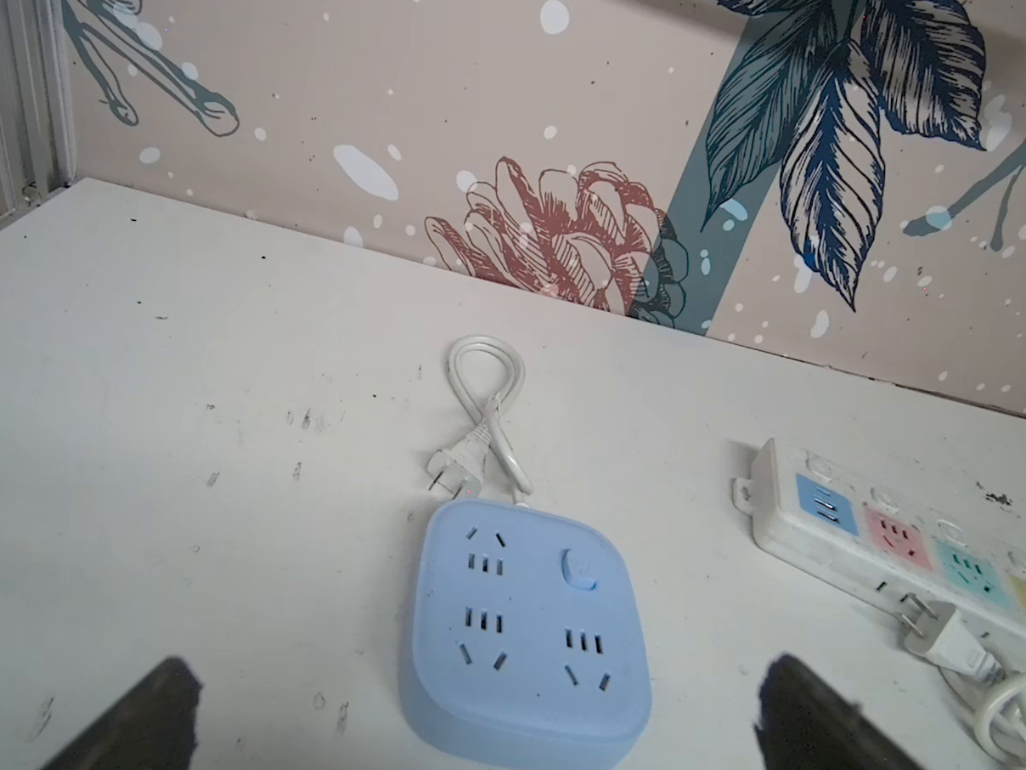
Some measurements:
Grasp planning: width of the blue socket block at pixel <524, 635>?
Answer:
9.8 cm
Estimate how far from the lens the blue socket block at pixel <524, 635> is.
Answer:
22.7 cm
